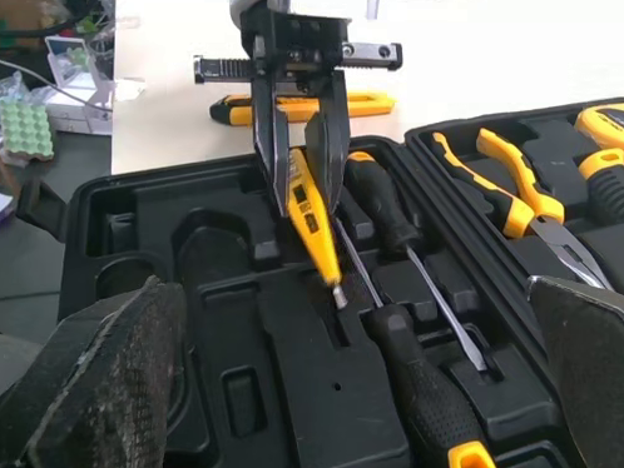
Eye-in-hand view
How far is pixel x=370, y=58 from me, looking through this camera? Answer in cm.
I'd say 27.4 cm.
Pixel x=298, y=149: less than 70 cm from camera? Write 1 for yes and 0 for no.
1
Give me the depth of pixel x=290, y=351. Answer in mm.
It's roughly 202 mm from the lens.
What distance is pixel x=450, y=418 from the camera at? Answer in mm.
Close to 175 mm.
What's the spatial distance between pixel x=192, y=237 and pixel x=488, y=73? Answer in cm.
Around 32.4 cm, point to point.
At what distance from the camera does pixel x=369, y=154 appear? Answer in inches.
It's roughly 12.1 in from the lens.
